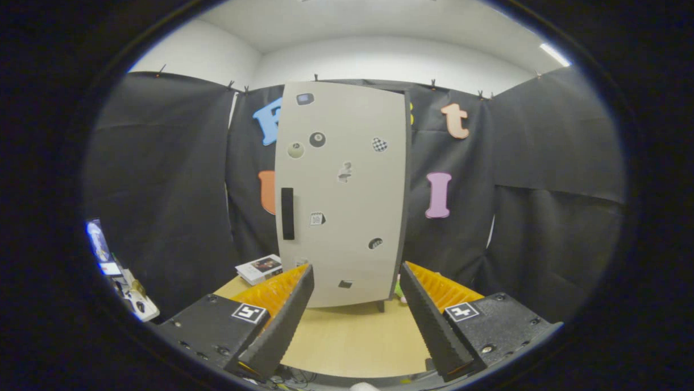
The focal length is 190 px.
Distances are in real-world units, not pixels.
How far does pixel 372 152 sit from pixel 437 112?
2.899 ft

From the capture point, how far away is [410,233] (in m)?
1.08

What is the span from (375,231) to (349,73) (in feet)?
4.25

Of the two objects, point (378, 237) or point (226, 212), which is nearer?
point (378, 237)

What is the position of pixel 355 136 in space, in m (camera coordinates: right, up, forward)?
(0.022, 0.182, 0.478)

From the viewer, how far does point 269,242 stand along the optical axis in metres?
1.06

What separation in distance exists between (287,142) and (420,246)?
3.346ft

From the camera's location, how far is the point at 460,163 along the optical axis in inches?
38.72

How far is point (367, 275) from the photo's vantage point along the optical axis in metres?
0.55

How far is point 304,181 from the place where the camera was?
18.47 inches

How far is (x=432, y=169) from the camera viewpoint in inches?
40.72

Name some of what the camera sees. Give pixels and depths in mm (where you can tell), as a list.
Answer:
- wooden table (352, 340)
- shoe cabinet (347, 192): 497 mm
- bright screen (99, 243)
- dark vertical handle (287, 213)

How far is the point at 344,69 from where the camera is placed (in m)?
1.10

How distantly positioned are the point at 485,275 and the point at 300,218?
1.29 metres

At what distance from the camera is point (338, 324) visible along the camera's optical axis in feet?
1.83

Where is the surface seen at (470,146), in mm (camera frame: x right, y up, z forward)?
(778, 363, 959)

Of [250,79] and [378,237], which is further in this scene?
[250,79]
